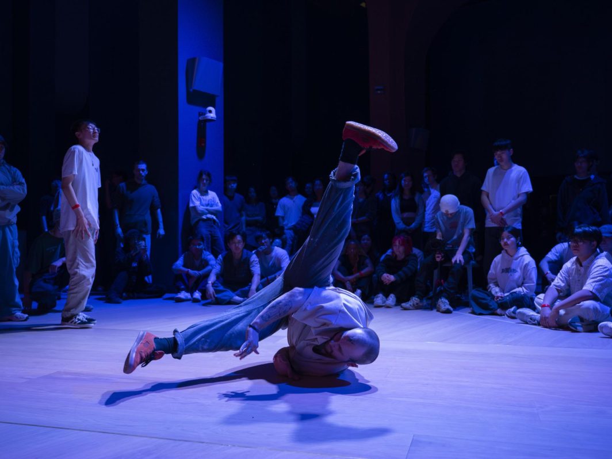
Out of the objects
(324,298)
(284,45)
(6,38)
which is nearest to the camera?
(324,298)

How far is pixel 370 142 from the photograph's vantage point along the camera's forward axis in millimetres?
2478

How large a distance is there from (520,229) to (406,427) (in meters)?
4.27

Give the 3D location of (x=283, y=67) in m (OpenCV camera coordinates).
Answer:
(-0.40, -2.95, 11.07)

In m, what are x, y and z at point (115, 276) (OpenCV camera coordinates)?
(-2.17, 0.54, 6.94)

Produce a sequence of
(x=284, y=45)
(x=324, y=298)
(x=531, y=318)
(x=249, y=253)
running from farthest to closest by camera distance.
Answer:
(x=284, y=45) → (x=249, y=253) → (x=531, y=318) → (x=324, y=298)

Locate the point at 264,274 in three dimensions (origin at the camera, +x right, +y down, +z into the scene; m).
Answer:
(-0.44, 0.48, 6.51)

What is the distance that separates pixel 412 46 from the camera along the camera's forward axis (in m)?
9.09

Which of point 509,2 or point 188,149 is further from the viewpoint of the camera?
point 509,2

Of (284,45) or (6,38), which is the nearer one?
(6,38)

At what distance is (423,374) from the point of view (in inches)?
111

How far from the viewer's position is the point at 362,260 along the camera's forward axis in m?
6.60

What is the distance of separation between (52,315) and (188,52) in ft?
12.7

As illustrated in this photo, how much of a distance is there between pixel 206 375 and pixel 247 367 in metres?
0.25

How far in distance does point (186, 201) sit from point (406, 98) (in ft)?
12.1

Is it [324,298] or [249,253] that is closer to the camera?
[324,298]

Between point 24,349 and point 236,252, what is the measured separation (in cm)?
316

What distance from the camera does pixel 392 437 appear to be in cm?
188

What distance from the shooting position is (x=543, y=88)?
8.82 meters

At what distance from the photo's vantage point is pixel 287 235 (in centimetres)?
773

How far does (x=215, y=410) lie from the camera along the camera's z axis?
7.22 ft

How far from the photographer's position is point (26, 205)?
8.70 m

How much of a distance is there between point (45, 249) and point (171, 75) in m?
2.91
